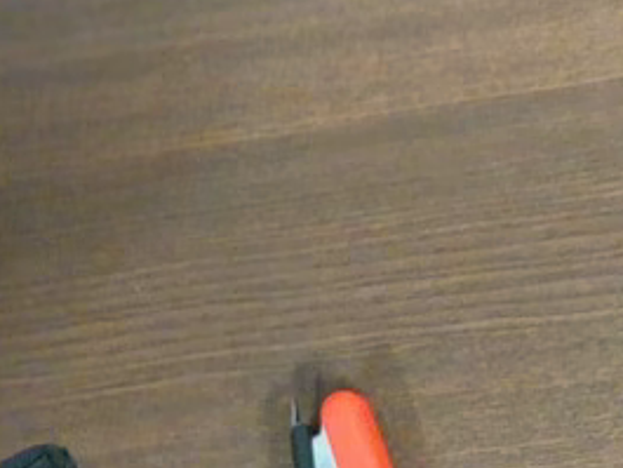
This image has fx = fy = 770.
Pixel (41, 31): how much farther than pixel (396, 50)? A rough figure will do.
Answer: 66 mm.
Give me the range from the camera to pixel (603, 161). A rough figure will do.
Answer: 310 mm.
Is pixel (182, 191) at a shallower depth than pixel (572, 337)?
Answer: No.
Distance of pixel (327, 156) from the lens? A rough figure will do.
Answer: 351 mm.
